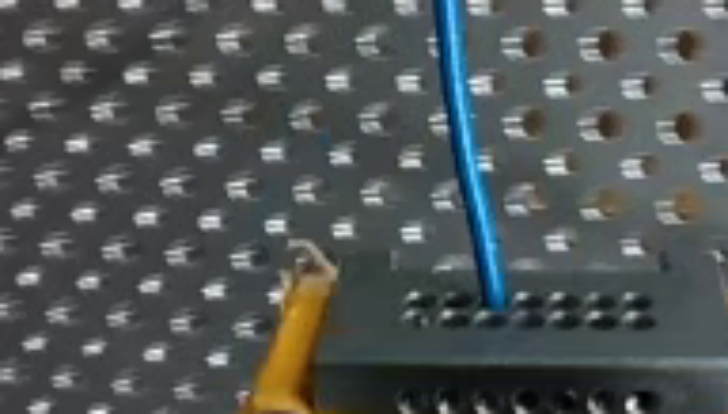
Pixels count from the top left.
Operator: Which is nearer to the camera, would you say: pixel <646, 51> or the connector at <521, 351>?
Robot: The connector at <521, 351>
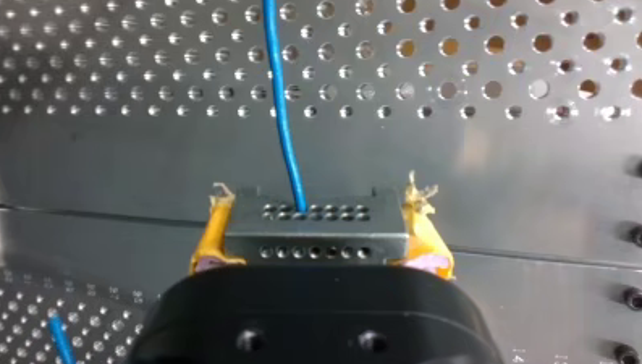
Operator: Which is nearer to the camera, would you say: pixel <190, 288> or the connector at <312, 225>?
Robot: Pixel <190, 288>
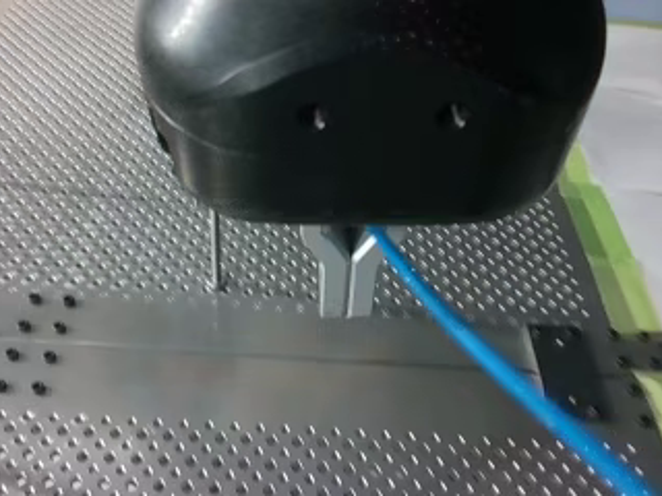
Operator: Which is nearer to the camera, would you say: pixel <63, 21> or the green tape at <607, 257>?
Robot: The green tape at <607, 257>
